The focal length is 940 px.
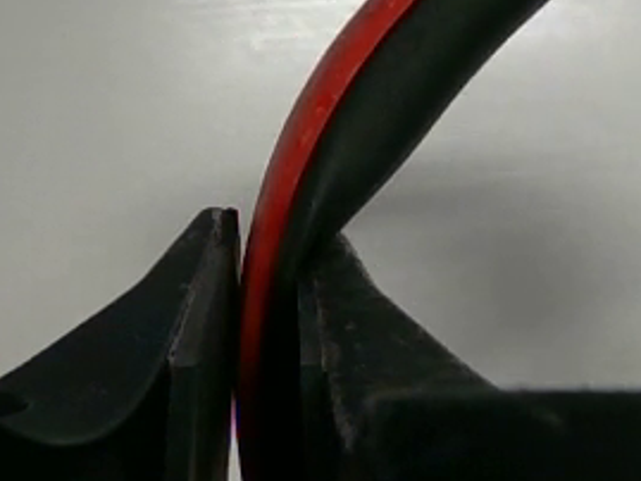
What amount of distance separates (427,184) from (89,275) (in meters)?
0.105

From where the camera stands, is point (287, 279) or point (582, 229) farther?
point (582, 229)

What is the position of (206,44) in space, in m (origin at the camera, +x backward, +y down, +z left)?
(-0.276, -0.059, 0.034)

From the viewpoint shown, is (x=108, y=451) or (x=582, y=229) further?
(x=582, y=229)

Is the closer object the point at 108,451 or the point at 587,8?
the point at 108,451

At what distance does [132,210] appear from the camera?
27.3 centimetres

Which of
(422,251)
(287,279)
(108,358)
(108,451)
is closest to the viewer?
(108,451)

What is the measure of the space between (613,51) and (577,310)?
84mm

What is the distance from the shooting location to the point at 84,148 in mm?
271

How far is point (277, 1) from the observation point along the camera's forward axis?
27.9cm

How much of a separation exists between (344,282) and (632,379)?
214 mm

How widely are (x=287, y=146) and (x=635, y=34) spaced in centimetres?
21.6

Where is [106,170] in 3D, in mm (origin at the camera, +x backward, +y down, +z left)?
(-272, -21, 63)

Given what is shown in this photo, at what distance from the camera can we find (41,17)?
26.8cm

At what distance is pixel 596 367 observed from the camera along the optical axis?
29.6 centimetres

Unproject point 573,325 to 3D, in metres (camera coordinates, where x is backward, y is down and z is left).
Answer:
(-0.295, 0.026, -0.078)

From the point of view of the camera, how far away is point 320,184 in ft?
0.385

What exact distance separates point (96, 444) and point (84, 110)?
0.226m

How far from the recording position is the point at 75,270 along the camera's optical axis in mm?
271

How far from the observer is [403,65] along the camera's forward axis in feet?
0.384

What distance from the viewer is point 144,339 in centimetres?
9.2

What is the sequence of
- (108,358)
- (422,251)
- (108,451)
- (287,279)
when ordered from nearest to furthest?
(108,451), (108,358), (287,279), (422,251)
